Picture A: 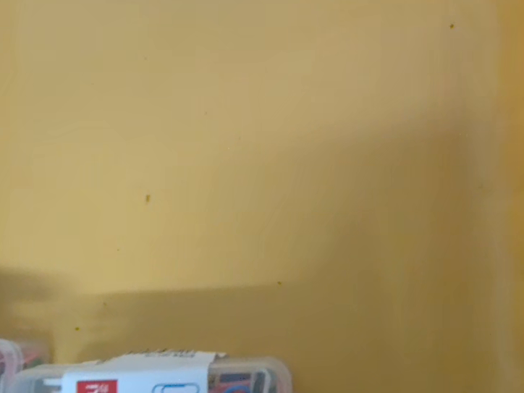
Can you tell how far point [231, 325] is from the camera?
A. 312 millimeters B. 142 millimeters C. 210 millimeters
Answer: B
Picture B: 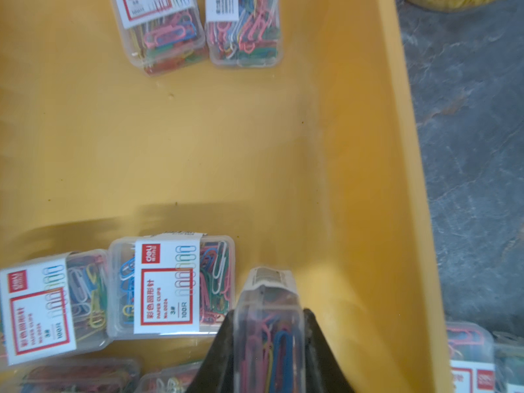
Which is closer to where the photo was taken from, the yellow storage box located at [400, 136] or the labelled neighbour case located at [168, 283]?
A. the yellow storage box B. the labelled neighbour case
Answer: A
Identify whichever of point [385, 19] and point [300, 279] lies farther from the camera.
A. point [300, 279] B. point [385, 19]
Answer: A
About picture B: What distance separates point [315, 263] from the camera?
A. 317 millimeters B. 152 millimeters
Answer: B
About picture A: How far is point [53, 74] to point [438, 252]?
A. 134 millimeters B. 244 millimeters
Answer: A
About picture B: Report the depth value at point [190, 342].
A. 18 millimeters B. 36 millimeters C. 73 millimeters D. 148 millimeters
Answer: D
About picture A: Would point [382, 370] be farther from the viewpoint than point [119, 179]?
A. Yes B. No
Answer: B
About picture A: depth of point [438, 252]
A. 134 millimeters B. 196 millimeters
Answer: A
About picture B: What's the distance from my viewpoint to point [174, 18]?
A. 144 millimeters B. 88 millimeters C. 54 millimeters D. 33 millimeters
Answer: A
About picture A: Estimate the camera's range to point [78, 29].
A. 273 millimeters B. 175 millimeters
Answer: B
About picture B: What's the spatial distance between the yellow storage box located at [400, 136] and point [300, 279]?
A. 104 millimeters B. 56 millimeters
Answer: A
